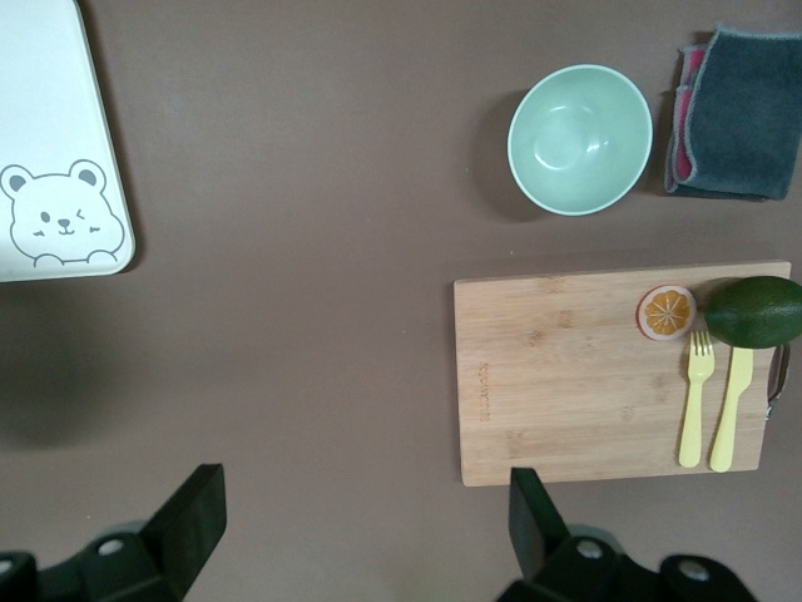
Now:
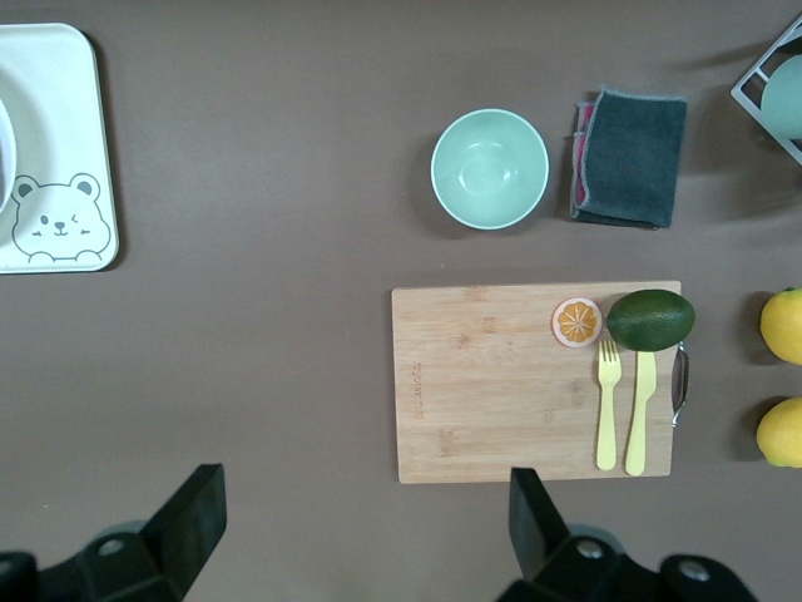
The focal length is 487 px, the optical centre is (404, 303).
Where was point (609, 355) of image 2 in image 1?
[702, 348]
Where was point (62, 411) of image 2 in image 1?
[93, 424]
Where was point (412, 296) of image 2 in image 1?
[478, 290]
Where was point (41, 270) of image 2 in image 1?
[50, 275]
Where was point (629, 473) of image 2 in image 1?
[713, 469]
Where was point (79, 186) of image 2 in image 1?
[81, 175]
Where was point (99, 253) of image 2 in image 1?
[114, 253]
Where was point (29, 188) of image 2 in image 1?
[22, 180]
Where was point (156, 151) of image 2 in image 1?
[167, 128]
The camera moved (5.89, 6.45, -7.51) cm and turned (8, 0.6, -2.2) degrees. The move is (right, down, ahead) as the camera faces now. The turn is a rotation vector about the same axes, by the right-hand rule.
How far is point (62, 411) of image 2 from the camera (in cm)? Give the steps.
Match in image 1: (93, 424)
Lens distortion: small
Corrected for the turn = (93, 424) rotated by (-8, -0.6, 2.2) degrees = (66, 487)
Shift in y = 487 - 411 = 76 px
Pixels from centre = 487 - 303 = 184 px
Depth = (focal length · move down - pixels from centre · move ahead) / shift = (487 · 6.45 - 184 · (-7.51)) / 76 = (3141.15 - (-1381.84)) / 76 = 4522.99 / 76 = 59.5 cm
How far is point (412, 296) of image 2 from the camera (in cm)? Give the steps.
Match in image 1: (478, 290)
Lens distortion: small
Corrected for the turn = (478, 290) rotated by (-8, -0.6, 2.2) degrees = (472, 361)
Shift in y = 361 - 296 = 65 px
Pixels from centre = 361 - 303 = 58 px
Depth = (focal length · move down - pixels from centre · move ahead) / shift = (487 · 6.45 - 58 · (-7.51)) / 65 = (3141.15 - (-435.58)) / 65 = 3576.73 / 65 = 55.0 cm
